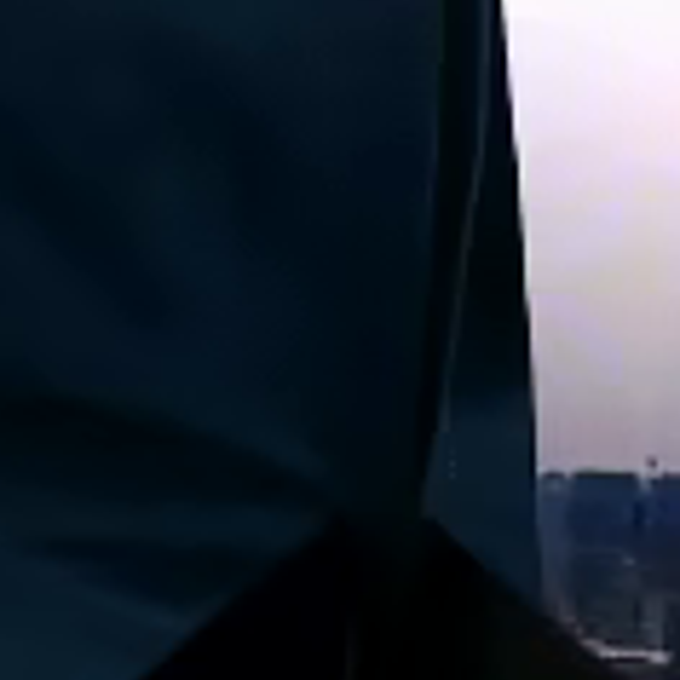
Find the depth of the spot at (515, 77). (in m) Depth: 0.192m.
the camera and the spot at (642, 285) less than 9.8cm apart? no
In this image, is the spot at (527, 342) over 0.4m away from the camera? no
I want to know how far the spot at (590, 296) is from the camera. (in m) Looks like 0.209m.
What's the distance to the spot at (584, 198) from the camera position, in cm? It's about 20.0cm away.
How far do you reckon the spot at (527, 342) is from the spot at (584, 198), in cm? approx 2.7cm
